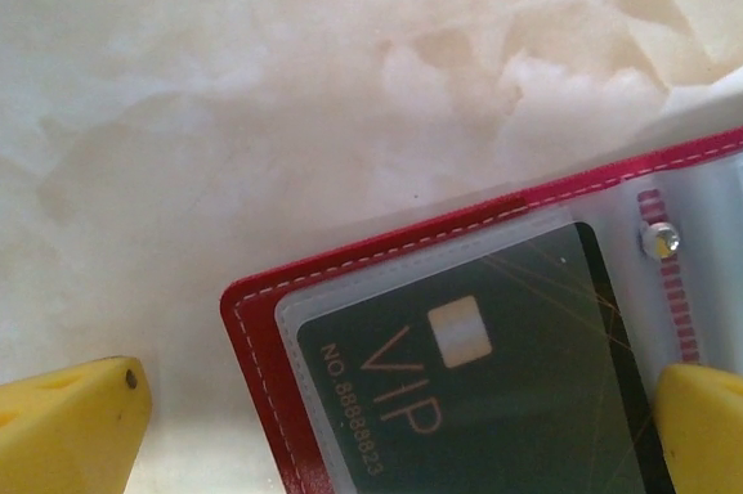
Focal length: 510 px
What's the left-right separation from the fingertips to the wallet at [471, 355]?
0.5 inches to the right
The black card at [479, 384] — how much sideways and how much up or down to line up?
0.5 inches to the right, then 0.2 inches up
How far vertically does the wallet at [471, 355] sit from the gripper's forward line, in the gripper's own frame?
0.4 inches up
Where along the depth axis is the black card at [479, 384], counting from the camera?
around 3.4 inches
